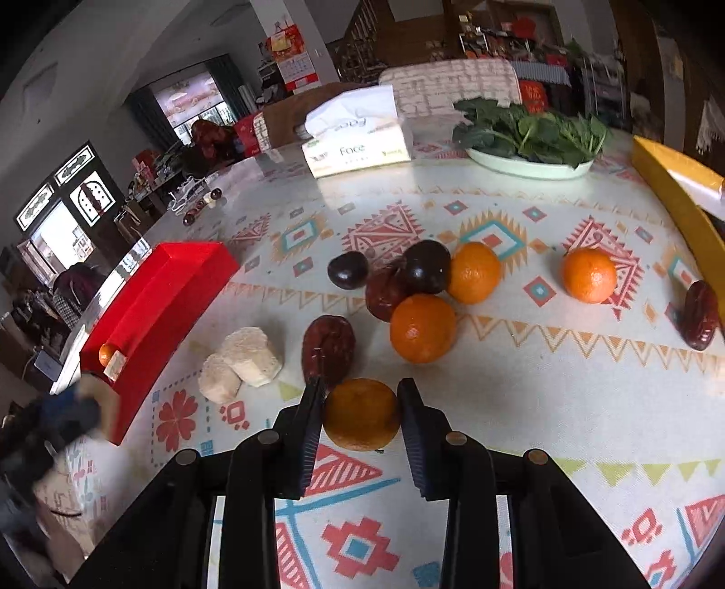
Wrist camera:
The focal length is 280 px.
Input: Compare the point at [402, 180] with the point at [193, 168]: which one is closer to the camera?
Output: The point at [402, 180]
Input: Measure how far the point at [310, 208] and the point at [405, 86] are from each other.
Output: 62.3 cm
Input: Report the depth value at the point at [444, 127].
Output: 38.0 cm
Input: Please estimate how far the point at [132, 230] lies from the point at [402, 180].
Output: 478.6 cm
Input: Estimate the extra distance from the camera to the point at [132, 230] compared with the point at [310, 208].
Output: 288.6 cm
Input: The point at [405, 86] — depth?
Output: 58.7 cm
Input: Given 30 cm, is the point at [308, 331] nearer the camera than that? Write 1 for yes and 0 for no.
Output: 1
